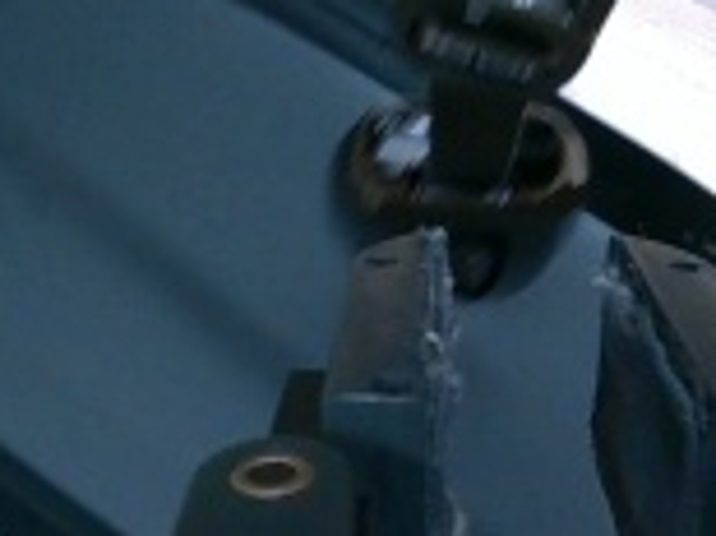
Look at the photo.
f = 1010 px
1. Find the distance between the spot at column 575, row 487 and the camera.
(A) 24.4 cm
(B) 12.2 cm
A
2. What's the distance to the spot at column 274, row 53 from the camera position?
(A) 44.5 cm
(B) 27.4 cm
B
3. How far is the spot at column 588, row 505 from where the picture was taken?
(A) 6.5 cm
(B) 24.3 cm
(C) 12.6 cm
B
